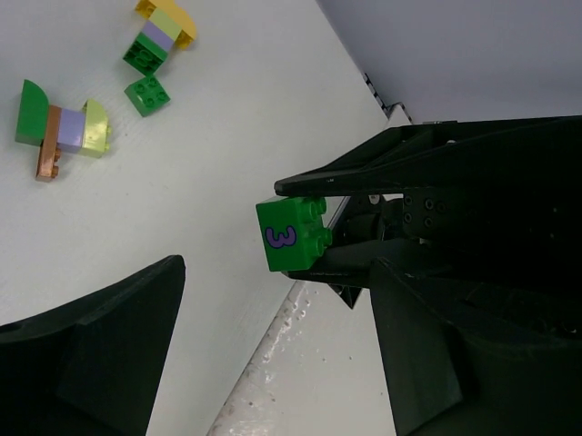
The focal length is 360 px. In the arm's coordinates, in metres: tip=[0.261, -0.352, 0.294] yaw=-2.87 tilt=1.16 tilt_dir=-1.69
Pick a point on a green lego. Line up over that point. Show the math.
Green lego: at (296, 236)
Spot straight below the gripper: (105, 267)
Gap right in the image ≈ 0.006 m
Gap up in the image ≈ 0.011 m
Image right, in the arm's axes = (cos(yaw), sin(yaw)) = (cos(-2.87), sin(-2.87)) = (-0.963, -0.268)
Image up, in the arm's axes = (-sin(yaw), cos(yaw)) = (0.268, -0.963)
Move = gap right × image right + gap up × image up = 0.006 × (-0.963, -0.268) + 0.011 × (0.268, -0.963) = (-0.003, -0.012) m
Target = tip + move = (0.261, -0.352) + (-0.003, -0.012) = (0.258, -0.364) m
Length of the move = √((-0.003)² + (-0.012)²) = 0.012 m
Lined up before moving (within 0.02 m)? 0.012 < 0.02, so yes
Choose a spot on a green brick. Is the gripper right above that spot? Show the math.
Green brick: at (144, 54)
Spot straight below the gripper: (105, 267)
Gap right in the image ≈ 0.011 m
Gap up in the image ≈ 0.212 m
Image right, in the arm's axes = (cos(yaw), sin(yaw)) = (cos(-2.87), sin(-2.87)) = (-0.963, -0.268)
Image up, in the arm's axes = (-sin(yaw), cos(yaw)) = (0.268, -0.963)
Move = gap right × image right + gap up × image up = 0.011 × (-0.963, -0.268) + 0.212 × (0.268, -0.963) = (0.046, -0.207) m
Target = tip + move = (0.261, -0.352) + (0.046, -0.207) = (0.307, -0.559) m
Length of the move = √(0.046² + (-0.207)²) = 0.212 m
Lined up (within 0.02 m)? 0.212 ≥ 0.02, so no
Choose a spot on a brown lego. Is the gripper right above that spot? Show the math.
Brown lego: at (49, 154)
Spot straight below the gripper: (105, 267)
Gap right in the image ≈ -0.059 m
Gap up in the image ≈ 0.093 m
Image right, in the arm's axes = (cos(yaw), sin(yaw)) = (cos(-2.87), sin(-2.87)) = (-0.963, -0.268)
Image up, in the arm's axes = (-sin(yaw), cos(yaw)) = (0.268, -0.963)
Move = gap right × image right + gap up × image up = -0.059 × (-0.963, -0.268) + 0.093 × (0.268, -0.963) = (0.082, -0.074) m
Target = tip + move = (0.261, -0.352) + (0.082, -0.074) = (0.343, -0.426) m
Length of the move = √(0.082² + (-0.074)²) = 0.110 m
Lined up (within 0.02 m)? 0.110 ≥ 0.02, so no
